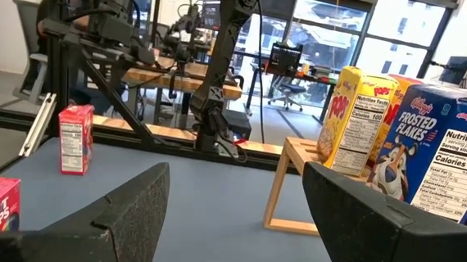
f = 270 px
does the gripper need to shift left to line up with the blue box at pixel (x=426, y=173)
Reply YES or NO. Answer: NO
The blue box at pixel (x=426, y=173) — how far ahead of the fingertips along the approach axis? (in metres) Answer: 0.074
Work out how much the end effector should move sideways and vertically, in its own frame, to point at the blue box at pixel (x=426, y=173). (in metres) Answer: right by 0.141, down by 0.040
